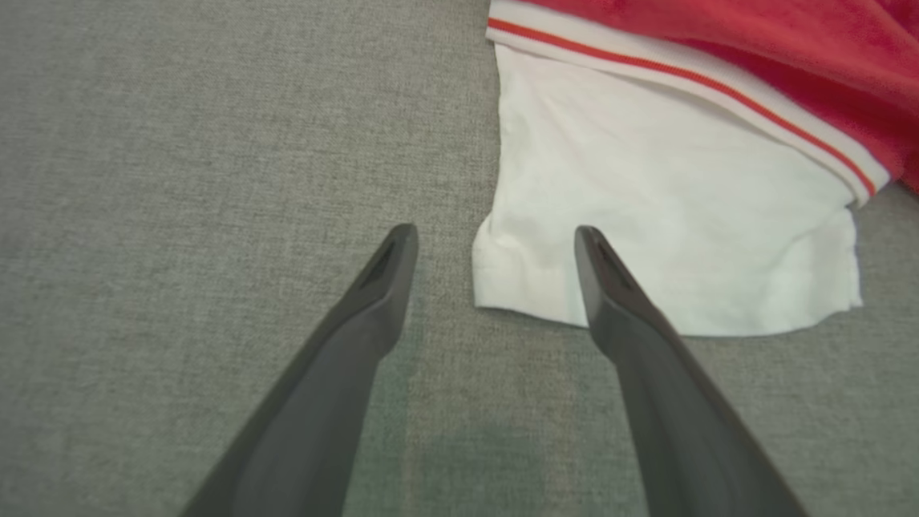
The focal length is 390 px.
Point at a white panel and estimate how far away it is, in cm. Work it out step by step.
Location: (661, 204)
Opposite edges: (498, 180), (853, 220)
Span in the image = sqrt((853 - 498)**2 + (220 - 180)**2) = 357 px
True span ~ 12.3 cm
Distance = focal length * true span / span in the image = 390 * 12.3 / 357 = 13.4 cm
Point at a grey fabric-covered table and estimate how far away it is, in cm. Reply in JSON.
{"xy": [171, 180], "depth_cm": 12.2}
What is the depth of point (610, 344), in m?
0.08
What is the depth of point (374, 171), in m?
0.13
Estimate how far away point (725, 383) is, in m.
0.11
